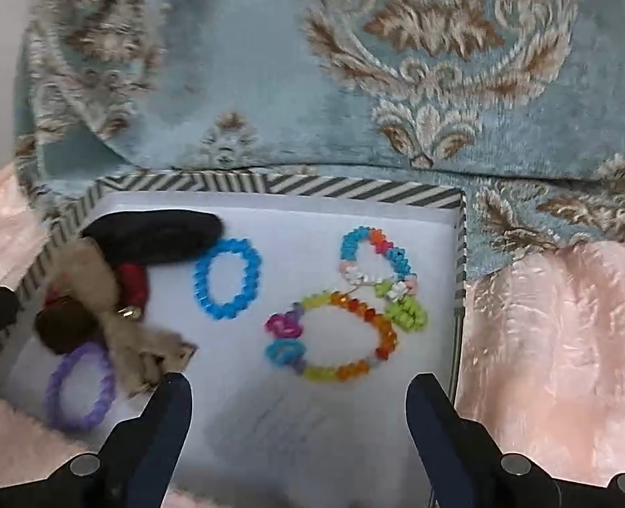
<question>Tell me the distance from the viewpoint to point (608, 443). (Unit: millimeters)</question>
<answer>The depth is 172 millimeters.</answer>
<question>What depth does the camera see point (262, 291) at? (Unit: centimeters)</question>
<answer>It's about 28.2 centimeters away.</answer>
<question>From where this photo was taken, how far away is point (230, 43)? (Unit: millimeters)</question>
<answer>Roughly 313 millimeters from the viewpoint.</answer>
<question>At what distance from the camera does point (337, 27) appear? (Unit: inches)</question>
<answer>The camera is 11.2 inches from point (337, 27).</answer>
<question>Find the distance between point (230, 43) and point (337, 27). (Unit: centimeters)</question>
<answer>Around 9.2 centimeters, point to point.</answer>
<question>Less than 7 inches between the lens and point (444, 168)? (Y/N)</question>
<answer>N</answer>
